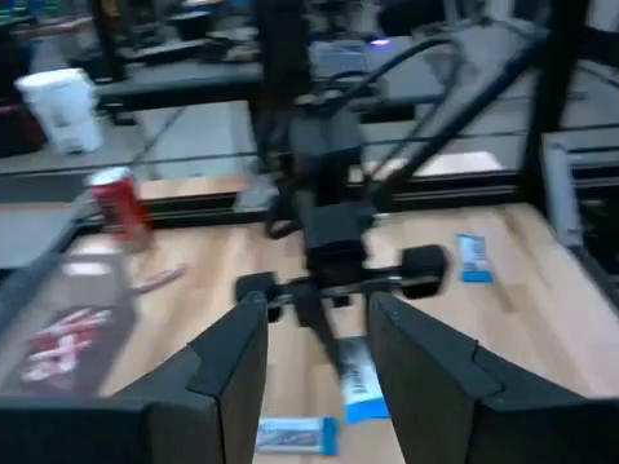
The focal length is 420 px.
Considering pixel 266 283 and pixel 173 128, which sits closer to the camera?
pixel 266 283

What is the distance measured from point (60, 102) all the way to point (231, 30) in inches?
109.12

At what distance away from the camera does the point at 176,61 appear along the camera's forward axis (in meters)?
1.067

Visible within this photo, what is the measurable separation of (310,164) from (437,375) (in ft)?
0.970

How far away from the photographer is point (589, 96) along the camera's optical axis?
10.158 ft

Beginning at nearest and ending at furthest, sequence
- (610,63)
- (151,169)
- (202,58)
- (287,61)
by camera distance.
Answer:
(287,61) → (202,58) → (151,169) → (610,63)

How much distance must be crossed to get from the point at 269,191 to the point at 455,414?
25.53 inches

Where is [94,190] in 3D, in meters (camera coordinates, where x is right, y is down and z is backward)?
(-0.305, -0.059, -0.572)

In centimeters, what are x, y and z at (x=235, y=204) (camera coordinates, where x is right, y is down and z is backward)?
(-12.5, -4.5, -69.5)

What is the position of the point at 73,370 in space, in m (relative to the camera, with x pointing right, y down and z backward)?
(-0.246, 0.144, -0.415)

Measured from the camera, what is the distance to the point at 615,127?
266.5cm

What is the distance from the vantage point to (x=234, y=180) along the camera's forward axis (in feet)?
2.539

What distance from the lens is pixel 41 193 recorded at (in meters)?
2.907

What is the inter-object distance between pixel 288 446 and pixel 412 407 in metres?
0.317

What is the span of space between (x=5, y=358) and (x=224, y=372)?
54.7 cm

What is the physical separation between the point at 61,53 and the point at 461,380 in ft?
16.710

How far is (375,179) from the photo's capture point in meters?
0.721

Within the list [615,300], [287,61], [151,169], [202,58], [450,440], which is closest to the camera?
[450,440]

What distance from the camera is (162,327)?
0.498m

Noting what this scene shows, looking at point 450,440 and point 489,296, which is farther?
point 489,296

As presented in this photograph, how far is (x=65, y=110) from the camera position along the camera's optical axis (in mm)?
3197

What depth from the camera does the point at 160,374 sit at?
2.47 inches

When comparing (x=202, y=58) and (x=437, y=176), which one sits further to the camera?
(x=202, y=58)
